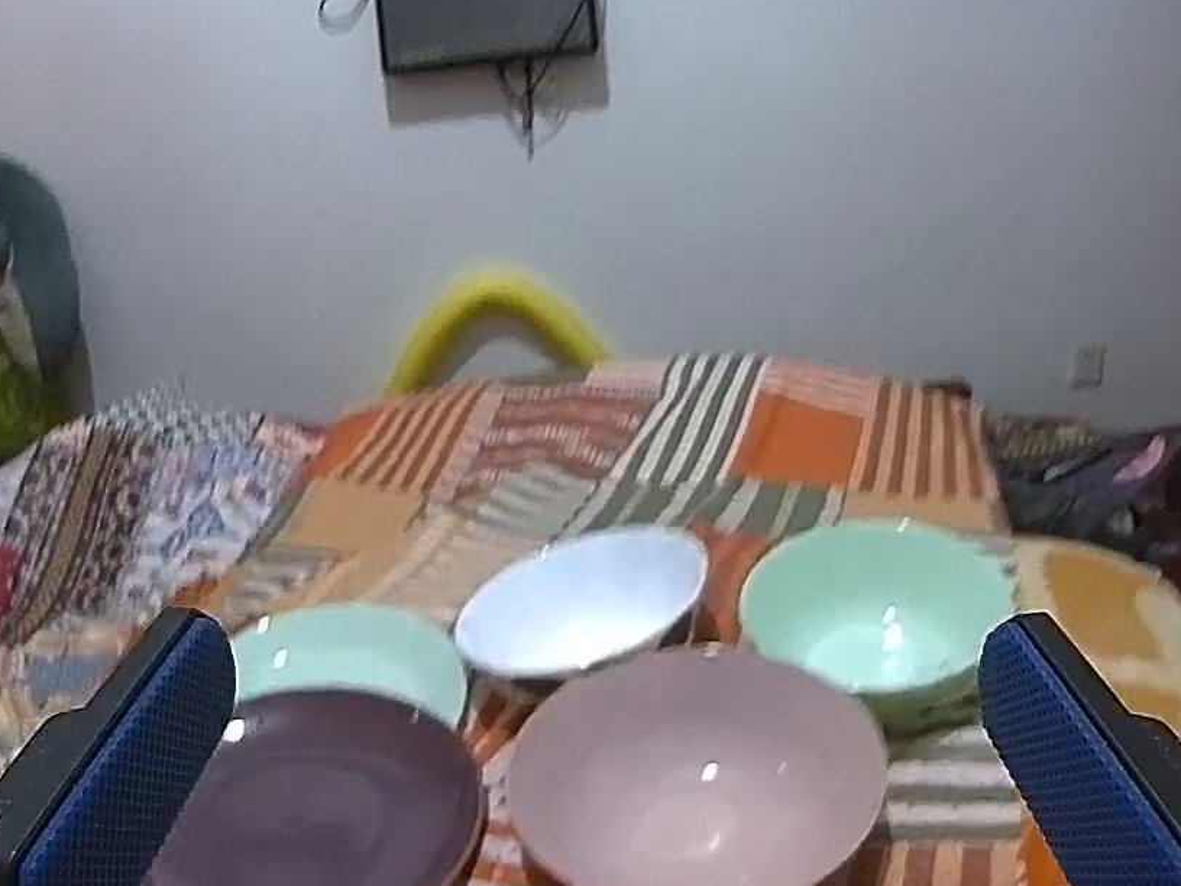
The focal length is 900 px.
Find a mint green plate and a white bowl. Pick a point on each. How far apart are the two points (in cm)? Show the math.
Mint green plate: pixel (324, 646), depth: about 53.2 cm
White bowl: pixel (591, 601), depth: about 52.1 cm
Gap across the image: about 17.3 cm
Depth gap = 53.2 - 52.1 = 1.1 cm
Distance = sqrt(gap across the image^2 + depth gap^2) = sqrt(17.3^2 + 1.1^2) = 17.3 cm
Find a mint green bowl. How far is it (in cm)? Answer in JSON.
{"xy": [887, 607], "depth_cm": 47.9}
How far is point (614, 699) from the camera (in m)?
0.392
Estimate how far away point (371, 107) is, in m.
1.577
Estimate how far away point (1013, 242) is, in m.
1.663
